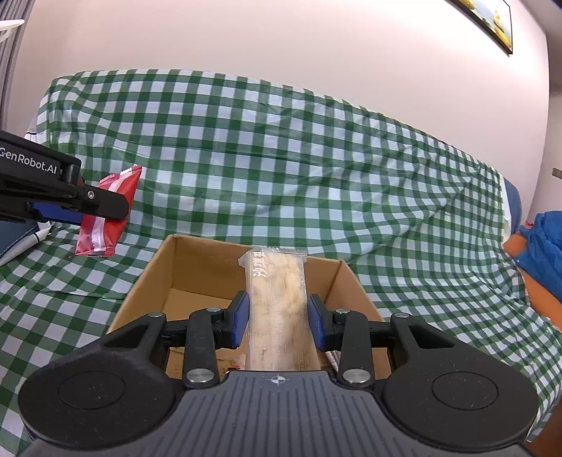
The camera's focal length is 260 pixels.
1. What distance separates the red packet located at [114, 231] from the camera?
14.9 cm
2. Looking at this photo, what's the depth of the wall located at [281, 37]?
66.9 cm
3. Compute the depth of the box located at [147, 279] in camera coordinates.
27.2 cm
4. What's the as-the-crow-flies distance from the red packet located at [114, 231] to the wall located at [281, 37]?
79.6 cm
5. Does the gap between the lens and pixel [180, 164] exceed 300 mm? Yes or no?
yes
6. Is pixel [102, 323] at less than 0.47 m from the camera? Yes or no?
yes
